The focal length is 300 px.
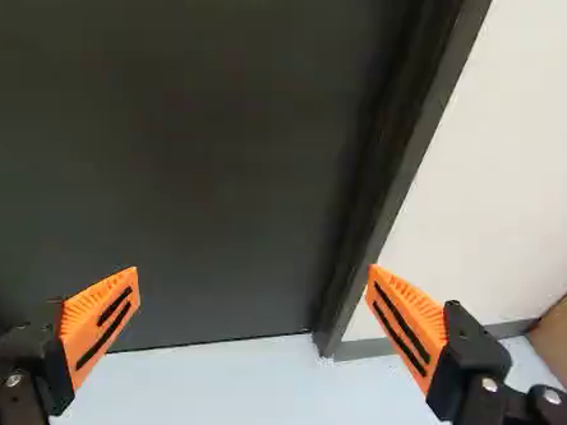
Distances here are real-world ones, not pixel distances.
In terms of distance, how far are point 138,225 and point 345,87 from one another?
0.442m

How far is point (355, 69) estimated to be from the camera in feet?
1.549

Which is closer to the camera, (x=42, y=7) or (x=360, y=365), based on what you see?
(x=42, y=7)

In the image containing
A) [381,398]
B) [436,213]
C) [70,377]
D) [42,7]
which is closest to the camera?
[70,377]

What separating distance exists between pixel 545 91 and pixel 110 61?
61.0 centimetres

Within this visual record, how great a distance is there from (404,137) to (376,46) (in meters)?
0.139

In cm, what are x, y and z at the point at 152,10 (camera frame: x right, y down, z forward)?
(-16.1, -24.9, 34.7)

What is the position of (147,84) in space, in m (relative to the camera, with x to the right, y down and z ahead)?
(-0.192, -0.180, 0.400)

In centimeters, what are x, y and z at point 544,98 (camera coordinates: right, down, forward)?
(37.6, -16.6, 47.7)

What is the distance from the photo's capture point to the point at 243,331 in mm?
918

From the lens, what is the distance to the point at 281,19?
40.1 centimetres

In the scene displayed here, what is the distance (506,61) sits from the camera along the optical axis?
425mm

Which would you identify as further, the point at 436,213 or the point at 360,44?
the point at 436,213

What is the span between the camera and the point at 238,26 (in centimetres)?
38.9

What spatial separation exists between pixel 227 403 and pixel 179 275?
42.5 cm

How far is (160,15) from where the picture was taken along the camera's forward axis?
35.3 cm

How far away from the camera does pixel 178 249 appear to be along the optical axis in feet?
2.036

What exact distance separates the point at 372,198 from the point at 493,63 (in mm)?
258

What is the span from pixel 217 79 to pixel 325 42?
0.531 ft

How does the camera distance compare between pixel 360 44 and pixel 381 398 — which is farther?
pixel 381 398

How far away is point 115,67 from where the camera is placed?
375 millimetres

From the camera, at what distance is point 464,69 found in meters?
0.421

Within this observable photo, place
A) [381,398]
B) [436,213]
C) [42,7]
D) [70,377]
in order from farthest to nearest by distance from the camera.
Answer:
1. [381,398]
2. [436,213]
3. [42,7]
4. [70,377]
